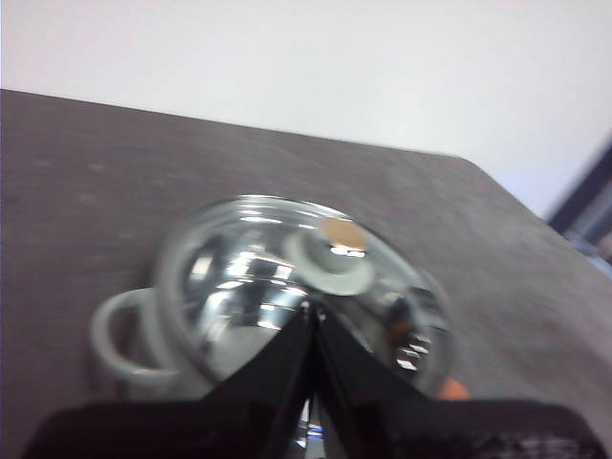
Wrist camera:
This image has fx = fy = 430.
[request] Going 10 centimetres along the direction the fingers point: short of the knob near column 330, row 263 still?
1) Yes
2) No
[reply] 1)
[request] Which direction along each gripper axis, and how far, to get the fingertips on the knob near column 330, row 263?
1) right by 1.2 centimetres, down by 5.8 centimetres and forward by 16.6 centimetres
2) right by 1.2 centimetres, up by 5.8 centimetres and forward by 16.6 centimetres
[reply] 1)
